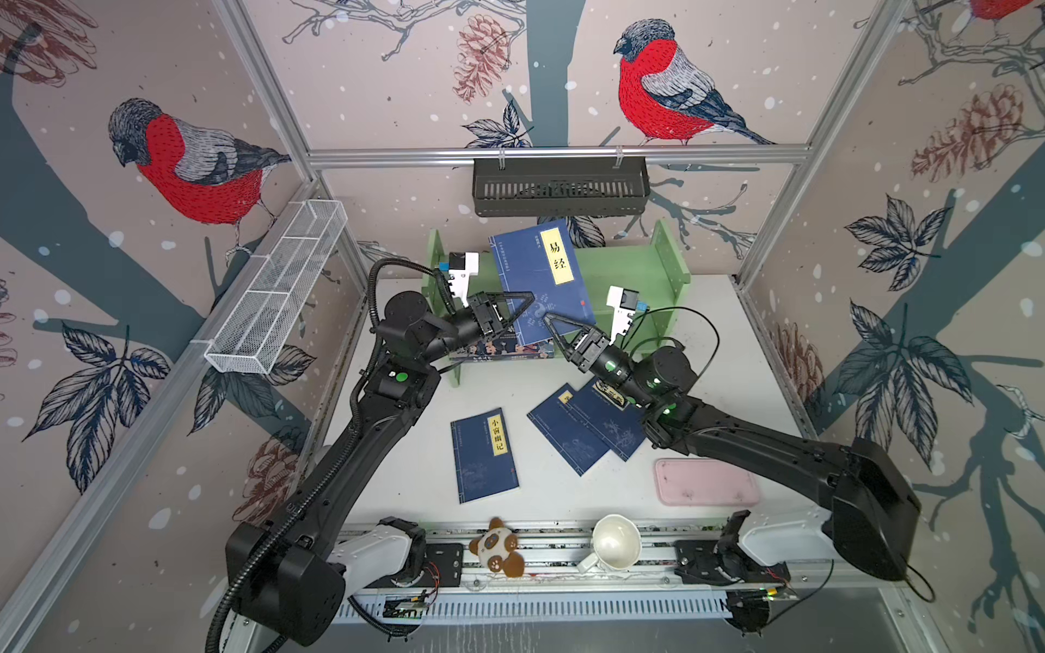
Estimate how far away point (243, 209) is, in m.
0.781
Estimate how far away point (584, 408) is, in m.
0.928
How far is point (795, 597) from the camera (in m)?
0.690
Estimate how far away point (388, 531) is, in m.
0.633
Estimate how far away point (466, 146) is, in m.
0.958
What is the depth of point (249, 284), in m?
0.727
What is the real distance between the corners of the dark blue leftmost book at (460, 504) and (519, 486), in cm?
12.6
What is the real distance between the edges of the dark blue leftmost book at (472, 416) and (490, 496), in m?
0.179
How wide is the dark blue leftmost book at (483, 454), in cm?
12.9
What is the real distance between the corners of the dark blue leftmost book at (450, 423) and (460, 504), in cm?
17.7
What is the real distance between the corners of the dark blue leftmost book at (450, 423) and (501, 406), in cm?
12.2
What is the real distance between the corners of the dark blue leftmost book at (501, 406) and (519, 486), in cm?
17.9
